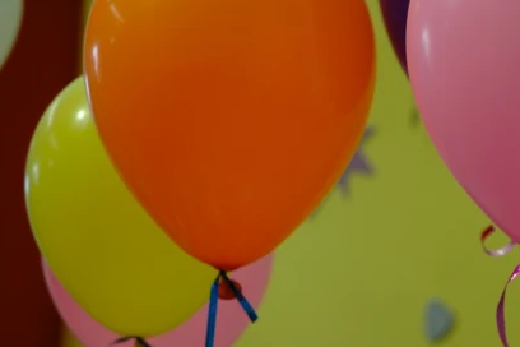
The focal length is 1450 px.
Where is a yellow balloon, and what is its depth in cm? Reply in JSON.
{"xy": [103, 228], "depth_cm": 149.4}
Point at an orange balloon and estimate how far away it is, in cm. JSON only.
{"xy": [230, 77], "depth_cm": 124.7}
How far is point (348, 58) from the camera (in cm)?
130.8
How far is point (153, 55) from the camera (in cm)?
125.2
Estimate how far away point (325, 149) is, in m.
1.309
